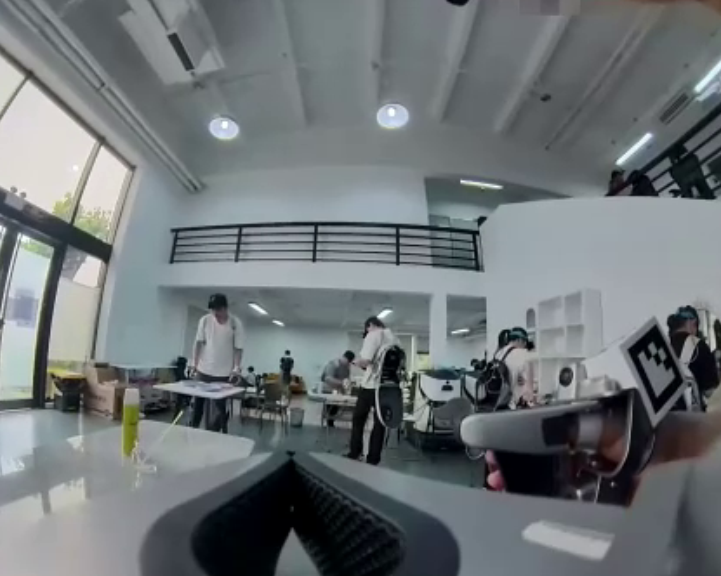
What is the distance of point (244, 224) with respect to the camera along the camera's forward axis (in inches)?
183.31

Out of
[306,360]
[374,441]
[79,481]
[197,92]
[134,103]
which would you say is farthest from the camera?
[306,360]

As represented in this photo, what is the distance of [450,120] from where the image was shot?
5470 millimetres

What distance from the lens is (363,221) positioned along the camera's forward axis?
4941 millimetres

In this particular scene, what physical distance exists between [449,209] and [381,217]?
277.6 cm

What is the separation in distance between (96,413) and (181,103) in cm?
573.5

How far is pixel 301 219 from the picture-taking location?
483.9cm

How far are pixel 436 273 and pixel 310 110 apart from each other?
4.081 meters

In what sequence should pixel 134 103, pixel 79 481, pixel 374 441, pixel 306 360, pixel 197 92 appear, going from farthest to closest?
pixel 306 360, pixel 197 92, pixel 134 103, pixel 374 441, pixel 79 481

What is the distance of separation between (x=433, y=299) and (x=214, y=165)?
17.100 ft

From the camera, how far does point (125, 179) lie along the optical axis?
11.369ft

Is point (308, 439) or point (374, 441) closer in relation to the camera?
point (374, 441)

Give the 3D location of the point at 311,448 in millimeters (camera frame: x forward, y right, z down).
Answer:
(2802, -514, 1957)

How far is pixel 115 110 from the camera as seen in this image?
8.456ft

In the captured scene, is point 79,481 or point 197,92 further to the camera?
point 197,92

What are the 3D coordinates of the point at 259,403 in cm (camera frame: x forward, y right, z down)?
(359.9, -151.0, 180.2)

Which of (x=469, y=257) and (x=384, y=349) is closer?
(x=384, y=349)

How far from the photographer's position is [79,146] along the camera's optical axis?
232.9 centimetres

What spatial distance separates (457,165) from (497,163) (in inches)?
37.76

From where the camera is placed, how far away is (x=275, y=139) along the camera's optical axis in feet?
17.064

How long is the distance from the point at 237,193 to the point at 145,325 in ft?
10.679

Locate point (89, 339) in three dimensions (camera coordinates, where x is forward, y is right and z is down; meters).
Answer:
(2.635, -4.141, 0.688)

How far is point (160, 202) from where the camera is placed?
4.159 meters
